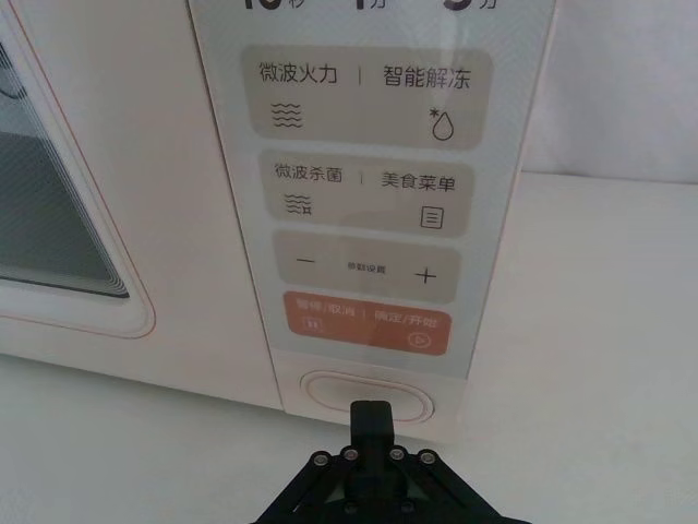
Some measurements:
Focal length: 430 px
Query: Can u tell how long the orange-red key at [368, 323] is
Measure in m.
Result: About 0.058 m.
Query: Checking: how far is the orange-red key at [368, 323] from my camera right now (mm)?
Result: About 151 mm.
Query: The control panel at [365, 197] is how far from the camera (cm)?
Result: About 11.8 cm.
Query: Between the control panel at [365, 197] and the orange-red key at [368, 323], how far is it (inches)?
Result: About 2.0 in.
